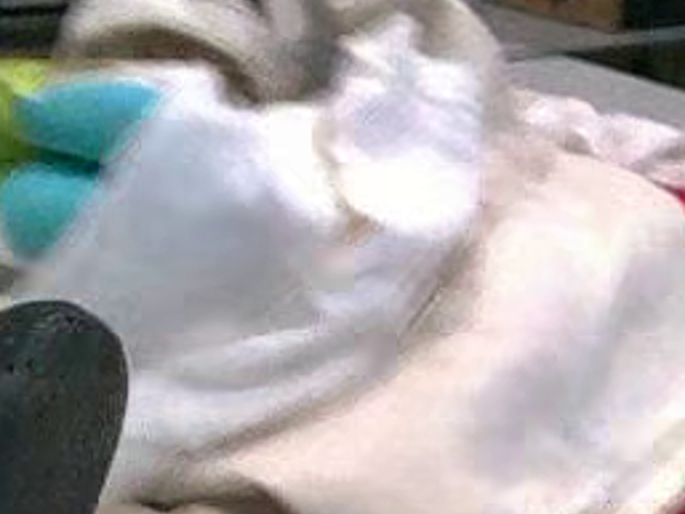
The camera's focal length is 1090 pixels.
Of the point at column 113, row 201 and the point at column 265, row 70, nearest the camera position is the point at column 113, row 201.
The distance from the camera to the point at column 467, row 126 is 13.5 in.
By my estimate, the point at column 249, row 169 is 9.5 in from the camera.
From the viewpoint of this photo, the point at column 449, row 158 is 12.5 in away.
Measured from the camera, the point at column 259, row 366 is 9.0 in away.
The distance separating the point at column 633, row 304 and the point at column 467, row 126 is roughly 3.1 in.
Measured from the camera, the point at column 633, row 304 is 12.2 in away.
